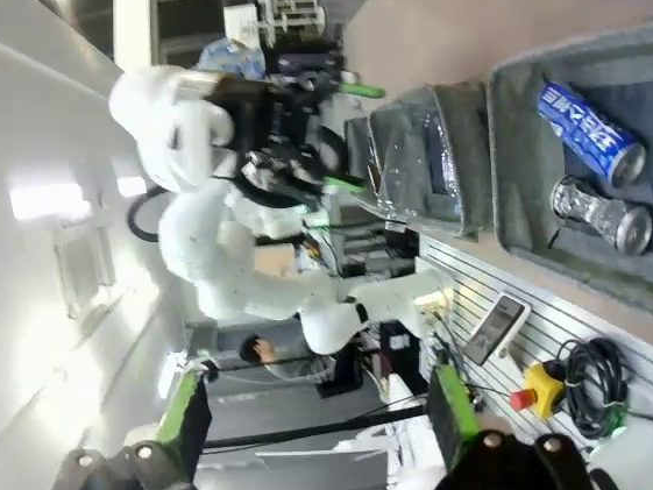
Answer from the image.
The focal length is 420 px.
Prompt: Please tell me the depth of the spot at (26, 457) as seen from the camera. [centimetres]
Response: Approx. 163 cm

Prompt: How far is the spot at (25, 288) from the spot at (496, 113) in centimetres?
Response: Approx. 255 cm

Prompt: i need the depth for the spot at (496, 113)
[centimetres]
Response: Approx. 45 cm

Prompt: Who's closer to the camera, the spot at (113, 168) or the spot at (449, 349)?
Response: The spot at (449, 349)

